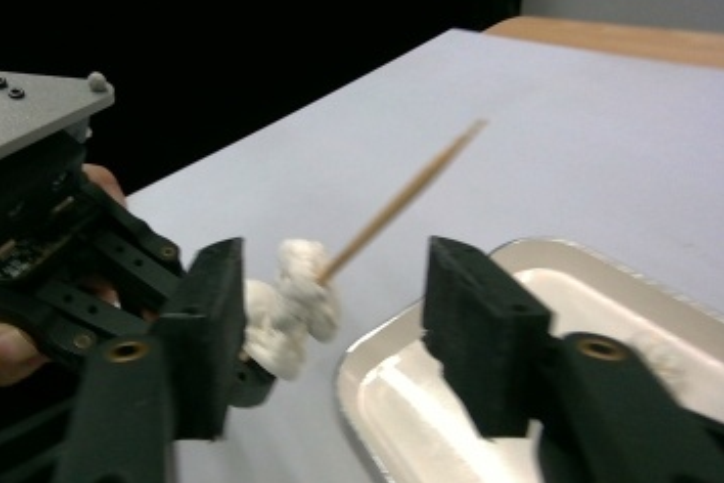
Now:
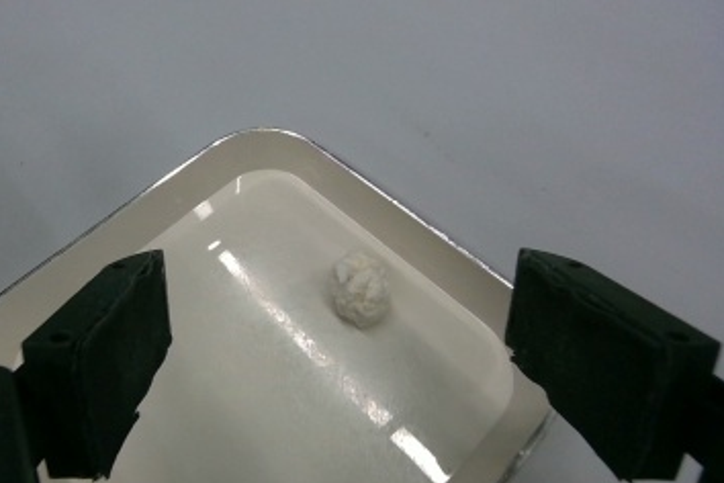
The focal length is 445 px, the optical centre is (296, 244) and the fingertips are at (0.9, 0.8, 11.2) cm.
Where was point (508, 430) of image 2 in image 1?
out of view
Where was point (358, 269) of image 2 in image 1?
[654, 344]
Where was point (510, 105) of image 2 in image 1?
out of view
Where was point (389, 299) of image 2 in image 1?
[686, 373]
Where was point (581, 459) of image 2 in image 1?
out of view
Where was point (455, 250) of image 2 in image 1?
out of view
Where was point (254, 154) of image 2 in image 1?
[531, 256]
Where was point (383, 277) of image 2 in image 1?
[677, 353]
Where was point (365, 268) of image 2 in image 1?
[659, 344]
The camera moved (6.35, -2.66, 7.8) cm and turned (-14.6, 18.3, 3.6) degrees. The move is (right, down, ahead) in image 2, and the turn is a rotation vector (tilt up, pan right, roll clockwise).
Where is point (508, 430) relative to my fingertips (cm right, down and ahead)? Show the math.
Match in image 1: out of view, so can't triangulate
Estimated depth ≈ 12.0 cm
Right of the camera = (x - centre x) · depth / focal length = (508 - 296) · 12.0 / 445 = 5.7 cm
Down from the camera = (y - centre y) · depth / focal length = (430 - 244) · 12.0 / 445 = 5.0 cm
Offset = (right, down, depth) - fingertips = (5.7, 5.0, 12.0) - (0.9, 0.8, 11.2) = (4.8, 4.2, 0.8) cm
Is that point where the fingertips would close? no
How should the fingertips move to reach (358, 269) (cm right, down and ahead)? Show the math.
Match in image 1: (654, 344)
Lens distortion: small
Without the rotation = (654, 344) rotated by (14.6, -18.3, -3.6) degrees = (460, 207)
Disparity in x = 460 - 358 = 102 px
Pixels from centre = 460 - 296 = 164 px
Depth = (focal length · move right - pixels from centre · move ahead) / disparity = (445 · 6.35 - 164 · 7.8) / 102 = (2825.75 - 1279.2) / 102 = 1546.55 / 102 = 15.2 cm
Right of the camera = (x - centre x) · depth / focal length = (358 - 296) · 15.2 / 445 = 2.1 cm
Down from the camera = (y - centre y) · depth / focal length = (269 - 244) · 15.2 / 445 = 0.9 cm
Offset = (right, down, depth) - fingertips = (2.1, 0.9, 15.2) - (0.9, 0.8, 11.2) = (1.2, 0.1, 4.0) cm
Is that point where the fingertips would close? no
